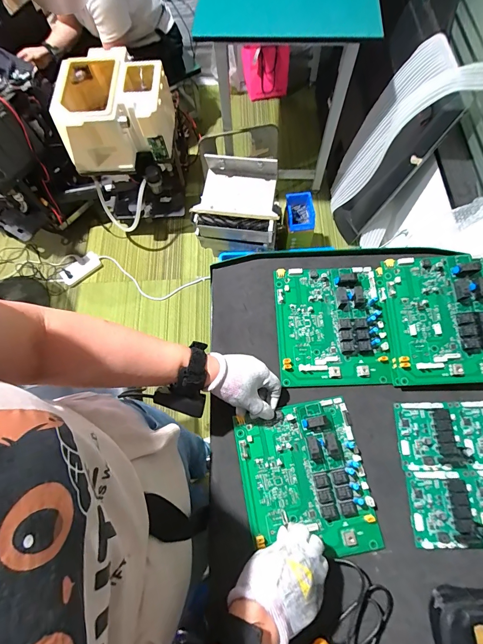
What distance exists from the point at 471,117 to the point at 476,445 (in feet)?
3.482

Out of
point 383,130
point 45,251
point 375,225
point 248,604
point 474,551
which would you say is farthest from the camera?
point 45,251

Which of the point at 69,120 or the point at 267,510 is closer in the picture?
the point at 267,510

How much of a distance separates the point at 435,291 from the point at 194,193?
1468mm

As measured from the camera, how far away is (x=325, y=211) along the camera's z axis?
1.555m

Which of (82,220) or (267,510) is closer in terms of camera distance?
(267,510)

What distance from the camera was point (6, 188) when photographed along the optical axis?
1.306 meters

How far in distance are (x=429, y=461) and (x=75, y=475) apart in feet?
1.520

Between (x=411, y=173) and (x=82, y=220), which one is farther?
(x=82, y=220)

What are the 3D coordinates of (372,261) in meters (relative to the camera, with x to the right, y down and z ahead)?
(0.229, -0.106, 0.557)

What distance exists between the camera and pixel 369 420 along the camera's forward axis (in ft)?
1.581

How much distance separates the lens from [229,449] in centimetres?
47.3

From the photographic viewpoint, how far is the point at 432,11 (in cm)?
106.7

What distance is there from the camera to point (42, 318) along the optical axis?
326mm

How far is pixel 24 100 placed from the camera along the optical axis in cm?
117.2

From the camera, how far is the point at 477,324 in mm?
480

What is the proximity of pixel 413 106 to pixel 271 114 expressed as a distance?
3.393ft

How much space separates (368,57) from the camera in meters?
1.031

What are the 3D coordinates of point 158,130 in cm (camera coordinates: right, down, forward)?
(-32.0, -73.4, 122.7)

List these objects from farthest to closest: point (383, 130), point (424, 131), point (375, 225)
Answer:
1. point (375, 225)
2. point (383, 130)
3. point (424, 131)

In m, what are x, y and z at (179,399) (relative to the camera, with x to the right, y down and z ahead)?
(-0.084, 0.104, 0.429)

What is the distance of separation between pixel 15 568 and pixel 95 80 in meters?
1.643

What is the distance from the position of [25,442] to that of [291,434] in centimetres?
36.6
